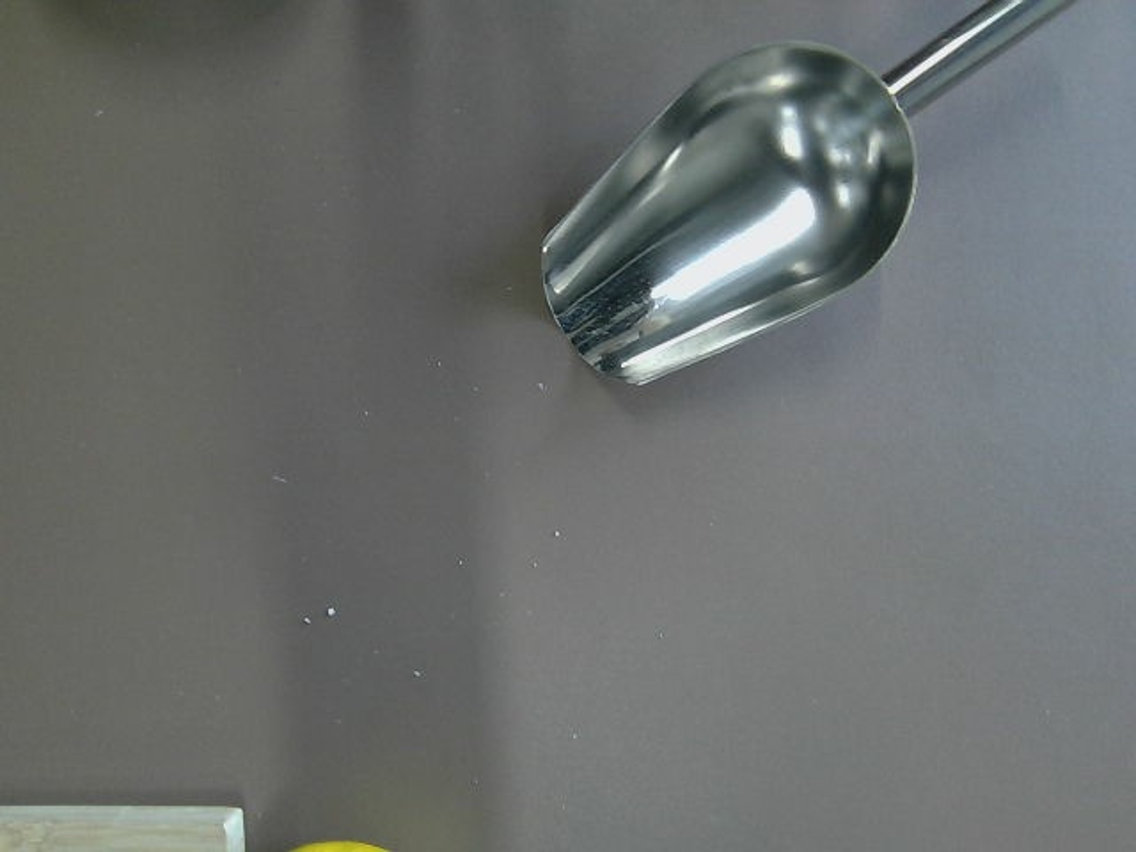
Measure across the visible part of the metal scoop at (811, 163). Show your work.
Physical size ≈ 9.2 cm
Edge pixels: (722, 62), (888, 249)
Apparent size = √((888 − 722)² + (249 − 62)²) = 250 px
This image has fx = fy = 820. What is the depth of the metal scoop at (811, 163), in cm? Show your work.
Distance = focal length × physical size / apparent size = 820 × 9.2 / 250 = 30.2 cm
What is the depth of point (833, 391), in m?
0.34
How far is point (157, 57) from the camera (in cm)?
34.7
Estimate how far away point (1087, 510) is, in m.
0.34
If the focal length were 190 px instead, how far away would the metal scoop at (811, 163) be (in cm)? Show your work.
Distance = focal length × physical size / apparent size = 190 × 9.2 / 250 = 7.0 cm
